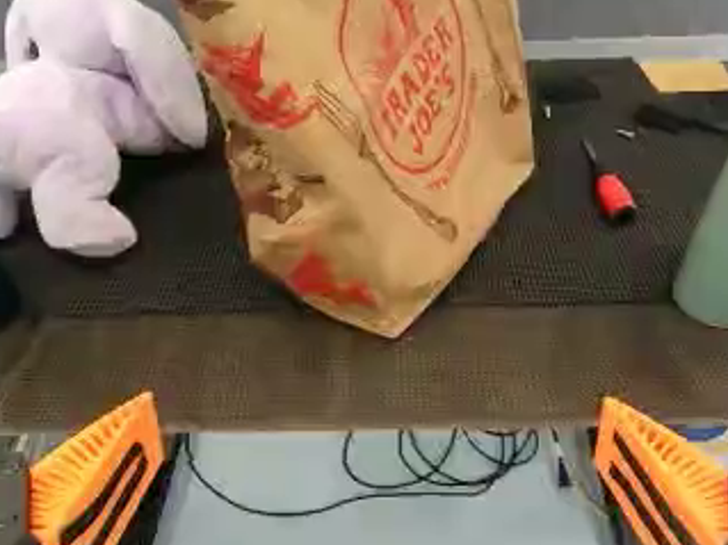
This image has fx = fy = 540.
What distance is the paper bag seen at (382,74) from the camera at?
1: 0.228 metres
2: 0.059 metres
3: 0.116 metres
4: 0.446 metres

4

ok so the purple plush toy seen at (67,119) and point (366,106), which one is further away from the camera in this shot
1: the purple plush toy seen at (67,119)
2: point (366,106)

1

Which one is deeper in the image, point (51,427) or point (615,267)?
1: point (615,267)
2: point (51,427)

1

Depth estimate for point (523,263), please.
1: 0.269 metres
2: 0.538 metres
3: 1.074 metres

2

